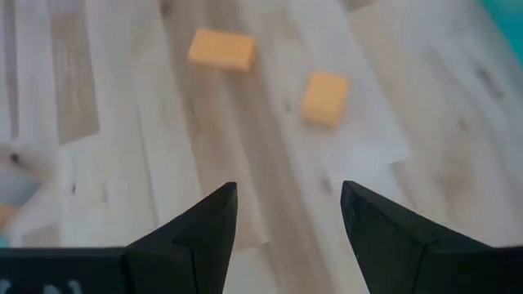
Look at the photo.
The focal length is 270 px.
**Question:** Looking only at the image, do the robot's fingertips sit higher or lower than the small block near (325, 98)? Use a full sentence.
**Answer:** In the image, the robot's fingertips appear lower than the small block near (325, 98).

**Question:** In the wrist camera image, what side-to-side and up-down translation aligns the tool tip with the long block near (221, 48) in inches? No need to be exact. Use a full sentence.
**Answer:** To line the gripper up with the long block near (221, 48), it should move 2 in left and 2 in up.

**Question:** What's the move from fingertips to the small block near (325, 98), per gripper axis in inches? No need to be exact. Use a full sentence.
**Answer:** Seen from the gripper's frame, the fingertips reach the small block near (325, 98) by moving 1 in right, 1 in up and 4 in forward.

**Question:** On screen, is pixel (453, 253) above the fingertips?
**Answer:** No.

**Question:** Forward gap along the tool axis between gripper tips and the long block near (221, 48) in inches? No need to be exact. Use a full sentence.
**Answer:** The axial distance from the jaws to the long block near (221, 48) is 7 in.

